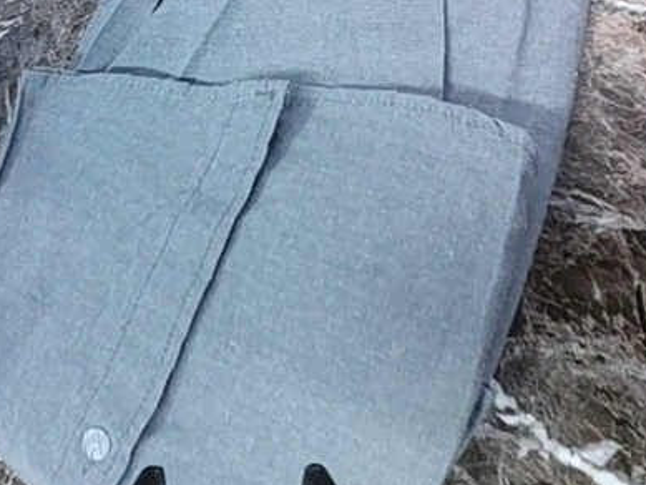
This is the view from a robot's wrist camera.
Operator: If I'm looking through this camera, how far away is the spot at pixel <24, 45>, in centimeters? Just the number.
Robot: 29.1
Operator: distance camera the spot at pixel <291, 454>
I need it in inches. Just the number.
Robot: 6.7
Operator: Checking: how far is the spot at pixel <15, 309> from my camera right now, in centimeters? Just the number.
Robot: 22.3
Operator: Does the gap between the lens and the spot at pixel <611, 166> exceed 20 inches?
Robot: No
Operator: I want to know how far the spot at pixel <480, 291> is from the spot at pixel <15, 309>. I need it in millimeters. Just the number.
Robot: 190
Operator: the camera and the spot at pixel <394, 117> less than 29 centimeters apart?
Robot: Yes
